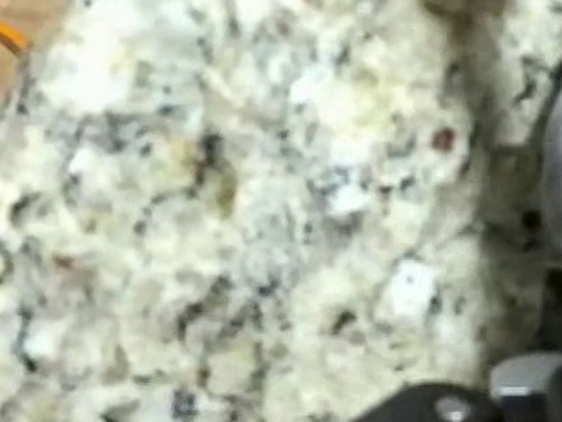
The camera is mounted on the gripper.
Operator: What's the range from the camera to the speckled stone counter @ (256, 201) (cm)? No need to be exact. Return JSON.
Robot: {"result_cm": 16}
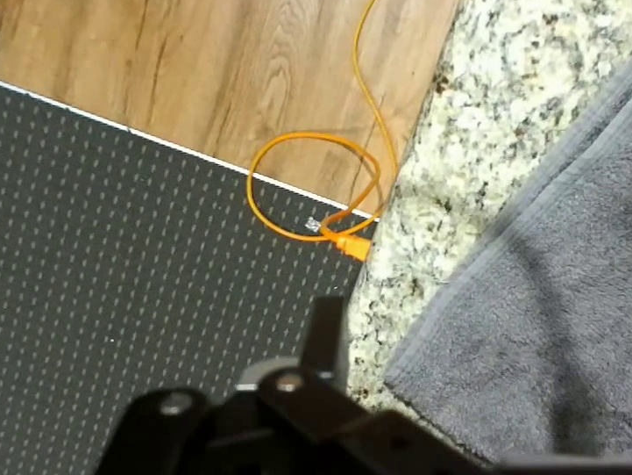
Operator: What's the range from the camera to the grey towel @ (629, 248) (cm)? No need to be exact. Return JSON.
Robot: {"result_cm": 31}
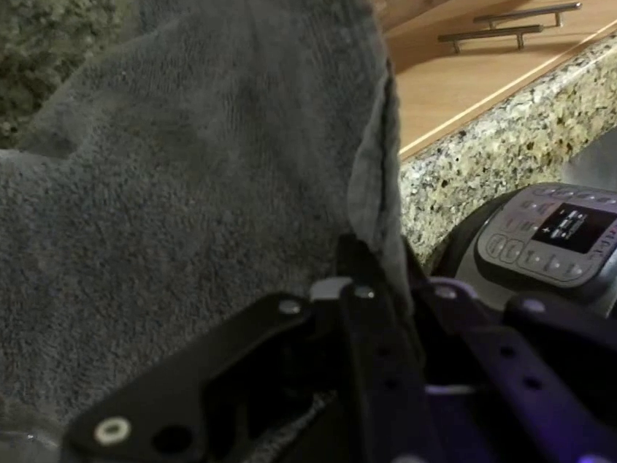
Operator: What's the range from the camera to point (74, 66) (cm)? No need to be exact. Return JSON.
Robot: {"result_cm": 33}
